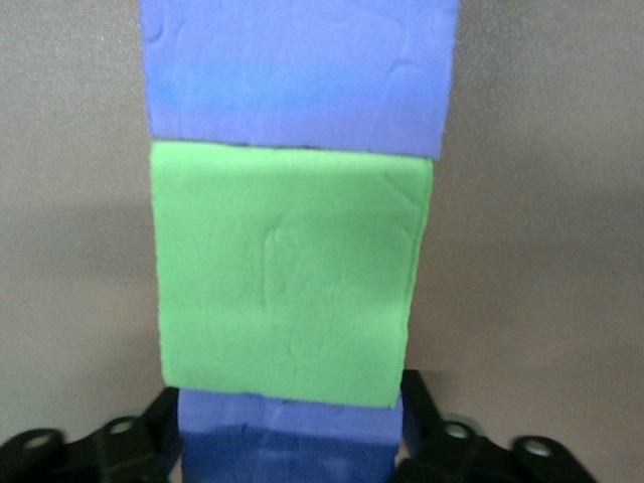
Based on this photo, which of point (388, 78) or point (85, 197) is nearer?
point (388, 78)

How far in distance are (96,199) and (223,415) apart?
0.100 metres

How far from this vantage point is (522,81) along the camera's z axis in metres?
0.123

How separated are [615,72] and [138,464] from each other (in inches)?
6.67

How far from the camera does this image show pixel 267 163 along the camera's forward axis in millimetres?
80

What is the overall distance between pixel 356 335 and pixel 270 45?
0.063 m

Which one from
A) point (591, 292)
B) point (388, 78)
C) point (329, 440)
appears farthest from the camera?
point (591, 292)

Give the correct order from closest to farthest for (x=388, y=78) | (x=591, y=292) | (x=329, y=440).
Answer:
1. (x=388, y=78)
2. (x=329, y=440)
3. (x=591, y=292)

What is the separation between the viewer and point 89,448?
105mm

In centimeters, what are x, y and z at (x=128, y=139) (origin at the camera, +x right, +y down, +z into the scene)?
(-7.1, -3.9, 14.0)

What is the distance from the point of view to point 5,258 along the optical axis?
0.159m

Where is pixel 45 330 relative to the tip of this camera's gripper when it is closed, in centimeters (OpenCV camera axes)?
(-11.0, -2.6, 0.2)

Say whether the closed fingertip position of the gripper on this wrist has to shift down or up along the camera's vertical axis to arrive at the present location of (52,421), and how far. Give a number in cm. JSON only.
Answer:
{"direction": "down", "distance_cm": 1.9}

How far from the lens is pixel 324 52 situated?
7.4 centimetres

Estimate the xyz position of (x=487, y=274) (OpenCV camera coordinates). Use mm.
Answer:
(59, 10, 141)

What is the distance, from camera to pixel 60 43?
13.3 cm

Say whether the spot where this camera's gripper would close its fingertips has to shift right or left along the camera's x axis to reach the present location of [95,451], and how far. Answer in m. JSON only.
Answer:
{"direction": "left", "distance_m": 0.051}

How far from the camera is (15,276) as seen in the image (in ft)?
0.527

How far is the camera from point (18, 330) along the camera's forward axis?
0.551ft

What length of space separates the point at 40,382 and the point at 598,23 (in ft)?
0.832

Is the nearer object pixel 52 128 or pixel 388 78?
pixel 388 78

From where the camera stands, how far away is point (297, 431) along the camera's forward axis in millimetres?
98

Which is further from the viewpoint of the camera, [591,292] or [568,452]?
[591,292]

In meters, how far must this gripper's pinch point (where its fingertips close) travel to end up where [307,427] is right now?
0.070

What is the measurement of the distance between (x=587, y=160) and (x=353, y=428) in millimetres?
112

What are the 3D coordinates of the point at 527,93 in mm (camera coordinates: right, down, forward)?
(65, -49, 123)

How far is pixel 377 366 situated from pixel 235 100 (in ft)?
0.217
